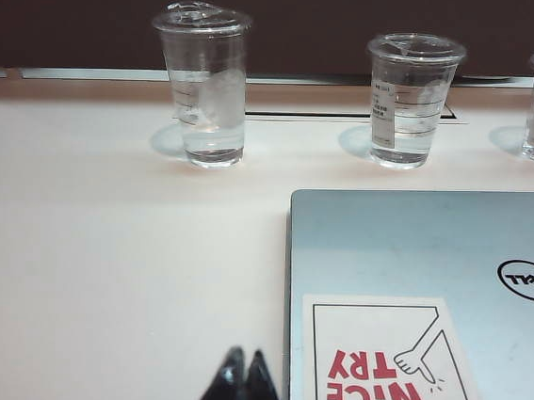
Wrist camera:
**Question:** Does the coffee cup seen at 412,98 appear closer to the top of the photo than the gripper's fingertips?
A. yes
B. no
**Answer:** A. yes

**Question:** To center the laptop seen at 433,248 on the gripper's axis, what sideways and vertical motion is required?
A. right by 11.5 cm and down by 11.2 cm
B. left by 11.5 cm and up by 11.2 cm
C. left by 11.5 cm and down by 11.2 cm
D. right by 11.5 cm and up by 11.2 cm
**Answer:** A. right by 11.5 cm and down by 11.2 cm

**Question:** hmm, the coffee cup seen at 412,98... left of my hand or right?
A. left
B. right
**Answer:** B. right

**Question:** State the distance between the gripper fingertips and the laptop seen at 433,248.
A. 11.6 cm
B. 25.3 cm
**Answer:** B. 25.3 cm

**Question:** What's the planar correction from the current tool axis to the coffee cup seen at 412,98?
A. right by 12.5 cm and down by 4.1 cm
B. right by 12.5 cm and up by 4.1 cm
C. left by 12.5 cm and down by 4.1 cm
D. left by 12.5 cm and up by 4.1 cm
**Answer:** A. right by 12.5 cm and down by 4.1 cm

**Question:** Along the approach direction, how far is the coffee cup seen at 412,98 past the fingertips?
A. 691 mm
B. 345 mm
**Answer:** B. 345 mm

